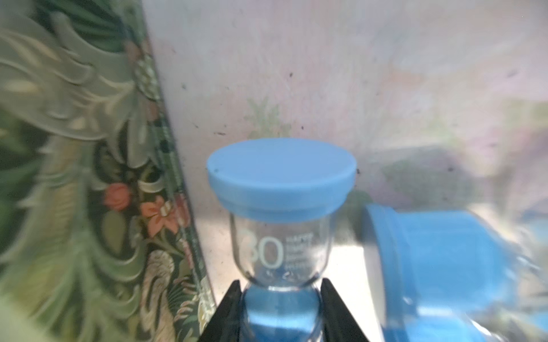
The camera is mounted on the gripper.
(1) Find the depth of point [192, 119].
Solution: 97 mm
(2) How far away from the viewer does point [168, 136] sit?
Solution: 102 mm
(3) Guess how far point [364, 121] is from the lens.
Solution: 82 mm
